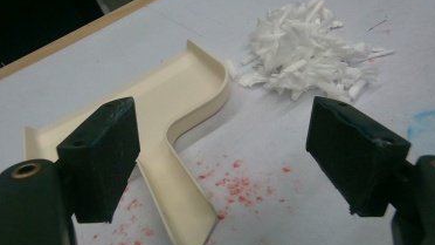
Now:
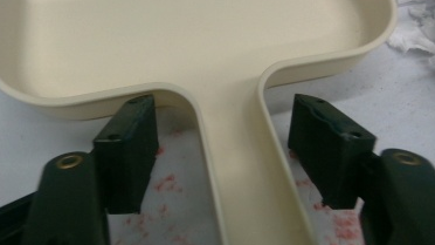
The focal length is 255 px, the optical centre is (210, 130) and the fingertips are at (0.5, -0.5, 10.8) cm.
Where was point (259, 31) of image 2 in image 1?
[168, 108]
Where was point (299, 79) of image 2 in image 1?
[196, 123]
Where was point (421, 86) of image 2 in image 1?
[265, 100]
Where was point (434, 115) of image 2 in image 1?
[275, 112]
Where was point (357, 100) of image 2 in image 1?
[231, 121]
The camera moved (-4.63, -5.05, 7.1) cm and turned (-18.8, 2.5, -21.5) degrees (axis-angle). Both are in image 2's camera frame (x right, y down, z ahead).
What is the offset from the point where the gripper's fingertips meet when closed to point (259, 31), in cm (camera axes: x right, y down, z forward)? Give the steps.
Same point in image 1: (168, 108)
Lens distortion: small
With the camera's turn undone = (168, 108) rotated by (18.8, -2.5, 21.5) degrees = (181, 1)
Disparity in x = 181 - 259 = -78 px
Pixels from centre = 181 - 210 = -29 px
Depth = (focal length · move right - pixels from centre · move ahead) / disparity = (255 · (-4.63) - (-29) · 7.1) / (-78) = (-1180.65 - (-205.9)) / (-78) = -974.75 / (-78) = 12.5 cm
Right of the camera = (x - centre x) · depth / focal length = (259 - 210) · 12.5 / 255 = 2.4 cm
Down from the camera = (y - centre y) · depth / focal length = (31 - 130) · 12.5 / 255 = -4.9 cm
From the fingertips = (right, down, depth) - fingertips = (2.4, -4.9, 12.5) - (0.5, -0.5, 10.8) = (1.9, -4.4, 1.7) cm
Between the fingers? no
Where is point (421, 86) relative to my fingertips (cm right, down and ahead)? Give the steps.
Same point in image 1: (265, 100)
Lens distortion: small
With the camera's turn undone = (265, 100) rotated by (18.8, -2.5, 21.5) degrees = (282, 34)
Disparity in x = 282 - 421 = -139 px
Pixels from centre = 282 - 210 = 72 px
Depth = (focal length · move right - pixels from centre · move ahead) / disparity = (255 · (-4.63) - 72 · 7.1) / (-139) = (-1180.65 - 511.2) / (-139) = -1691.85 / (-139) = 12.2 cm
Right of the camera = (x - centre x) · depth / focal length = (421 - 210) · 12.2 / 255 = 10.1 cm
Down from the camera = (y - centre y) · depth / focal length = (86 - 130) · 12.2 / 255 = -2.1 cm
From the fingertips = (right, down, depth) - fingertips = (10.1, -2.1, 12.2) - (0.5, -0.5, 10.8) = (9.6, -1.6, 1.4) cm
Between the fingers? no
